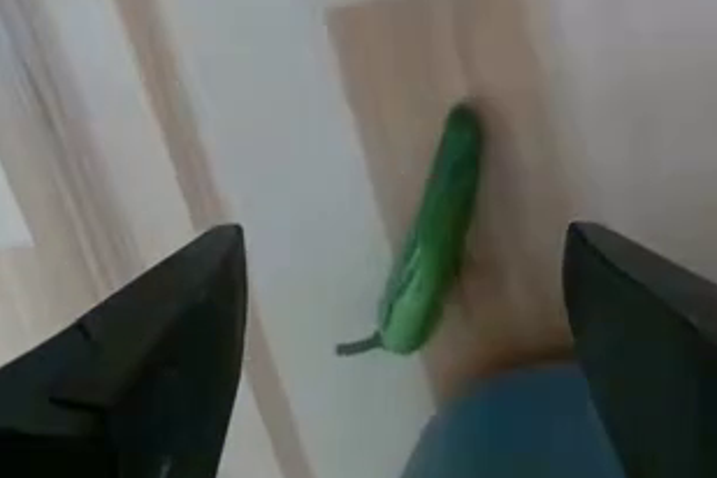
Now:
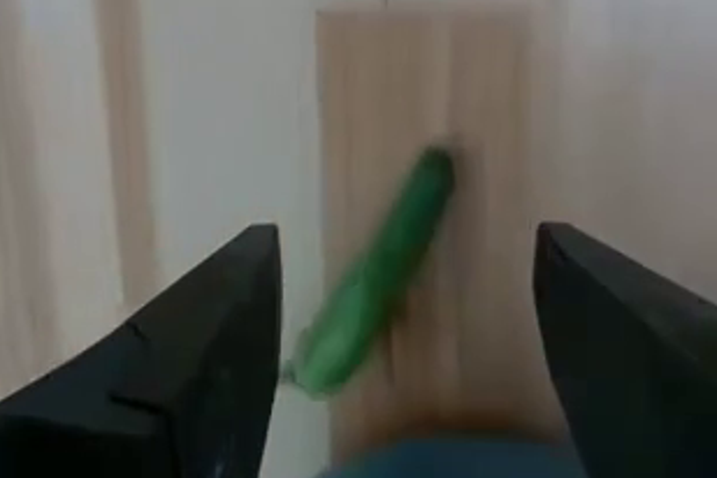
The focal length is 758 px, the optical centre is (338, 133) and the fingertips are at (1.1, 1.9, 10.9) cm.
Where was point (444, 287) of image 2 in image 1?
[499, 232]
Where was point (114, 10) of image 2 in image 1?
[152, 57]
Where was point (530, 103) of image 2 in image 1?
[534, 45]
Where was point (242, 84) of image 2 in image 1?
[277, 93]
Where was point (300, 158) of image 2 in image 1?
[344, 146]
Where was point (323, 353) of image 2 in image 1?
[401, 312]
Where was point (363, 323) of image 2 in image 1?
[432, 279]
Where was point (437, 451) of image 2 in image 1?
[522, 383]
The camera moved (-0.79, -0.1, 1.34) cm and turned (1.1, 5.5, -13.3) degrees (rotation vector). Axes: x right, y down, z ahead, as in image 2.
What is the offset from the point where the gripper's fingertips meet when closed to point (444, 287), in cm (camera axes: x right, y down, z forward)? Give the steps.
Same point in image 1: (499, 232)
Lens distortion: small
Corrected for the turn = (499, 232) rotated by (-1.1, -5.5, 13.3) degrees = (397, 271)
Parallax in x = 397 - 444 = -47 px
Pixels from centre = 397 - 338 = 59 px
Depth = (focal length · move right - pixels from centre · move ahead) / parallax = (758 · (-0.79) - 59 · 1.34) / (-47) = (-598.82 - 79.06) / (-47) = -677.88 / (-47) = 14.4 cm
Right of the camera = (x - centre x) · depth / focal length = (444 - 338) · 14.4 / 758 = 2.0 cm
Down from the camera = (y - centre y) · depth / focal length = (287 - 133) · 14.4 / 758 = 2.9 cm
Offset = (right, down, depth) - fingertips = (2.0, 2.9, 14.4) - (1.1, 1.9, 10.9) = (0.9, 1.0, 3.5) cm
Between the fingers? no
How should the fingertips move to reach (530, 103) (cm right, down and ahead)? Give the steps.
Same point in image 1: (534, 45)
Lens distortion: small
Corrected for the turn = (534, 45) rotated by (-1.1, -5.5, 13.3) degrees = (471, 99)
Parallax in x = 471 - 530 = -59 px
Pixels from centre = 471 - 338 = 133 px
Depth = (focal length · move right - pixels from centre · move ahead) / parallax = (758 · (-0.79) - 133 · 1.34) / (-59) = (-598.82 - 178.22) / (-59) = -777.04 / (-59) = 13.2 cm
Right of the camera = (x - centre x) · depth / focal length = (530 - 338) · 13.2 / 758 = 3.3 cm
Down from the camera = (y - centre y) · depth / focal length = (103 - 133) · 13.2 / 758 = -0.5 cm
Offset = (right, down, depth) - fingertips = (3.3, -0.5, 13.2) - (1.1, 1.9, 10.9) = (2.2, -2.4, 2.3) cm
Between the fingers? no
